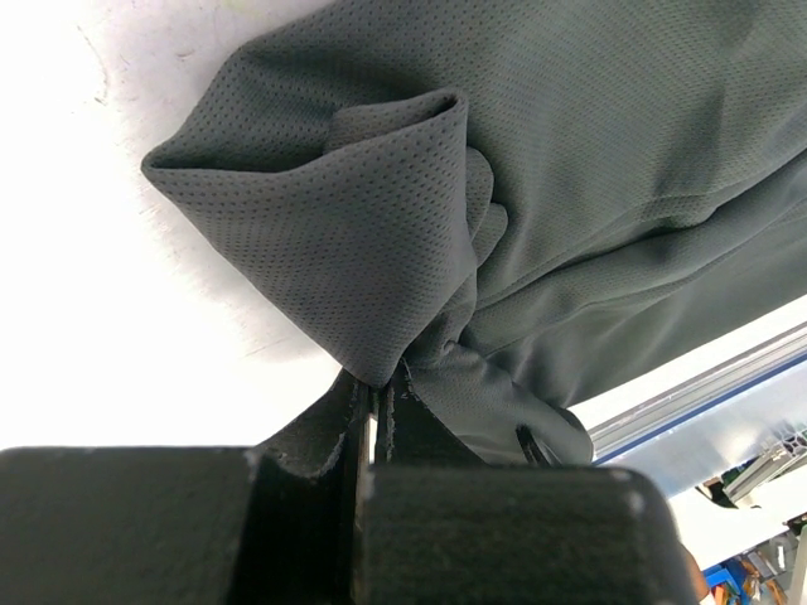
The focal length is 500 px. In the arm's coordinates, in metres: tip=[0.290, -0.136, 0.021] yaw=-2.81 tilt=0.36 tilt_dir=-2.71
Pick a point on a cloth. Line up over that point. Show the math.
Cloth: pixel (527, 201)
Going straight down, the gripper lands at: (366, 326)
Offset right in the image ≈ 0.045 m
Offset up in the image ≈ 0.043 m
Image right, in the arm's axes = (cos(yaw), sin(yaw)) = (cos(-2.81), sin(-2.81)) = (-0.946, -0.326)
Image up, in the arm's axes = (-sin(yaw), cos(yaw)) = (0.326, -0.946)
Move = offset right × image right + offset up × image up = 0.045 × (-0.946, -0.326) + 0.043 × (0.326, -0.946) = (-0.029, -0.055) m
New position = tip + move = (0.290, -0.136) + (-0.029, -0.055) = (0.261, -0.191) m
Length of the move = √((-0.029)² + (-0.055)²) = 0.062 m
Lined up before the move (within 0.02 m)? 0.062 ≥ 0.02, so no
